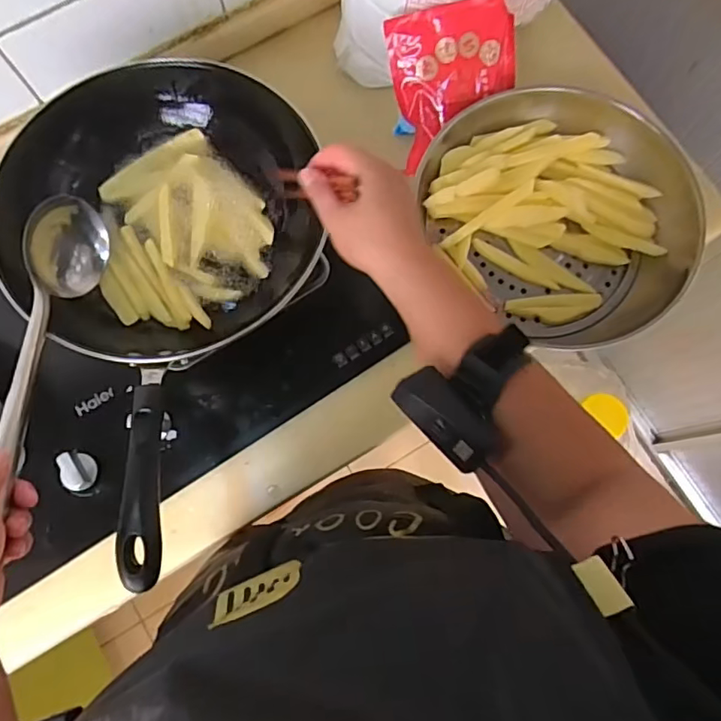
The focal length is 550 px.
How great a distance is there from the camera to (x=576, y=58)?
2.383 ft

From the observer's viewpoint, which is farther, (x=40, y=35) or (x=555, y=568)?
(x=40, y=35)

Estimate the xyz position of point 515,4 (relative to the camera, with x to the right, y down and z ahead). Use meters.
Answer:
(0.182, -0.418, 0.663)

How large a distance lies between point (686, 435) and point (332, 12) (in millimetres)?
1149

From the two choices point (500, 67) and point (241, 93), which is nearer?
point (241, 93)

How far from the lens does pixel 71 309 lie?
1.886 ft

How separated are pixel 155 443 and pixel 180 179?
31.3 cm

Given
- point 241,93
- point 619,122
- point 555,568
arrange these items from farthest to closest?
point 619,122 > point 241,93 > point 555,568

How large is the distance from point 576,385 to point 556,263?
0.615 m

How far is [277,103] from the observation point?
22.34 inches

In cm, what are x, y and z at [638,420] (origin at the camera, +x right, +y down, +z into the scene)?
(72.3, 15.6, 144.7)

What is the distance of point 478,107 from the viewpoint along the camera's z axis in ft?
2.076

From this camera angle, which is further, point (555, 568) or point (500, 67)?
point (500, 67)

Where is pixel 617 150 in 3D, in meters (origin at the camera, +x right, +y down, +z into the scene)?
(0.313, -0.256, 0.685)

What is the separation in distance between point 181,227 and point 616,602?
0.540 metres

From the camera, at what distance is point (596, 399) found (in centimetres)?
98.7

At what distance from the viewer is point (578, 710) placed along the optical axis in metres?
0.167

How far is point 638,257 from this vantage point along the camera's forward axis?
2.173 ft

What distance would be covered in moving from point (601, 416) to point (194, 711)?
3.093 feet

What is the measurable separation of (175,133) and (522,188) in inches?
15.59

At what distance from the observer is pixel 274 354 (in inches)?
25.32

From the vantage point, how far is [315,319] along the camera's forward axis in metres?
0.651

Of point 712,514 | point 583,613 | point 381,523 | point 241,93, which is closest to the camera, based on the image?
point 583,613
